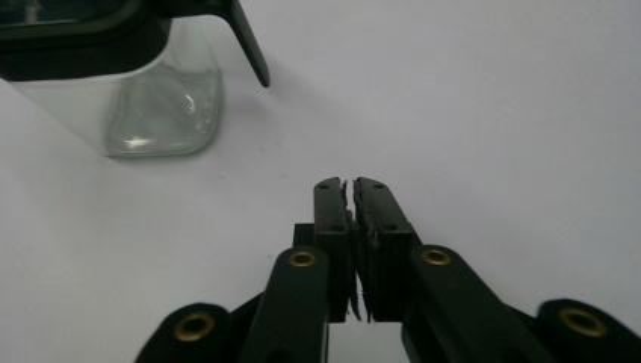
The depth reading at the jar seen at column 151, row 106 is 20.4 cm.
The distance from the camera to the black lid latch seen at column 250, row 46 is 15.9 cm.
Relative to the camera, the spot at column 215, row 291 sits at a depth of 15.4 cm.
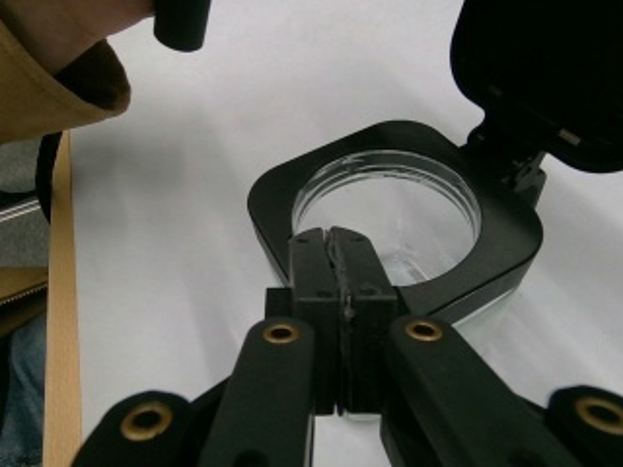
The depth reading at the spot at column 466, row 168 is 13.8 cm.
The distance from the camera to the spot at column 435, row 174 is 14.4 cm.
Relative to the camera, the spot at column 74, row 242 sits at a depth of 24.7 cm.
